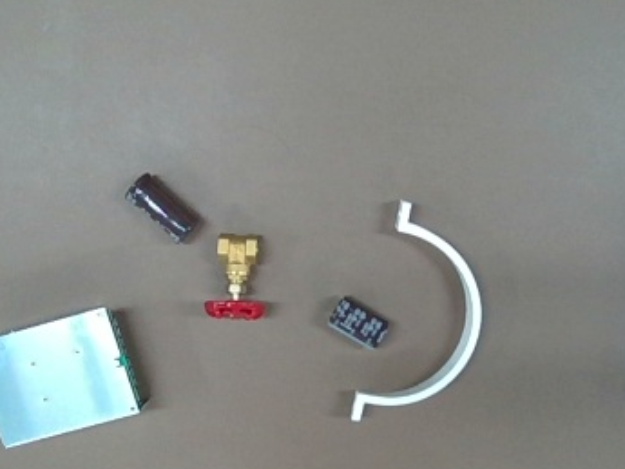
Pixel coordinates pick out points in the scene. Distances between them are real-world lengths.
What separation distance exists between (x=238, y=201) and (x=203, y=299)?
9.4cm

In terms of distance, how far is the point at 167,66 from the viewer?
24.39 inches

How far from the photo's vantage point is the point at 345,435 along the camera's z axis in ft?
2.106

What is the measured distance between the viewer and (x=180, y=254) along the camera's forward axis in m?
0.630

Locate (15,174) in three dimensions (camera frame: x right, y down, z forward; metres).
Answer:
(-0.265, -0.053, 0.625)

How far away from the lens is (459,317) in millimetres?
635

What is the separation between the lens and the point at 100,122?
2.041ft

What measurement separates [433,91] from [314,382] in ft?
0.916

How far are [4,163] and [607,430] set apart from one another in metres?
0.600

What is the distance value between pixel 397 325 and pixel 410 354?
3.0cm

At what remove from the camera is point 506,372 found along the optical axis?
638 millimetres

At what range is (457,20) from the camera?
2.027 ft

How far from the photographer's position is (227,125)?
62.3 centimetres

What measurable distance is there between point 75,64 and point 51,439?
343 millimetres

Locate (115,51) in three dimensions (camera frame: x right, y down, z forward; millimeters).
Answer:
(-171, -157, 618)

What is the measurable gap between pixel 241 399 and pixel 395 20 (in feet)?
1.184

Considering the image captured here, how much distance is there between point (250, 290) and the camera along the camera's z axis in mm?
633

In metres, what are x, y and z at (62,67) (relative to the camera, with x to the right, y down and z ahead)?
(-0.218, -0.144, 0.619)
